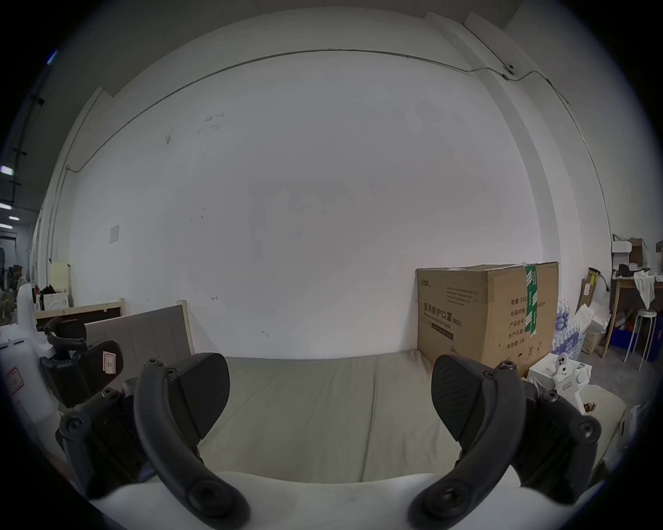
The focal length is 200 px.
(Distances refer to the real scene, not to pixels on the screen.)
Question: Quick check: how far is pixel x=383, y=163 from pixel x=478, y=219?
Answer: around 75.2 cm

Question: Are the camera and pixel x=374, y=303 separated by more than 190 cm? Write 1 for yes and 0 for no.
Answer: 0

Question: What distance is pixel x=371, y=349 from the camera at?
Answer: around 108.3 cm

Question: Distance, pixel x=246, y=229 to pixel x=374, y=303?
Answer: around 87.5 cm

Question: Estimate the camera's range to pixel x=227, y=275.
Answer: around 110.5 cm

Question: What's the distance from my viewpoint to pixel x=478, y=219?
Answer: around 106.6 cm

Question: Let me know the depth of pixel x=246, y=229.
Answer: around 110.7 cm

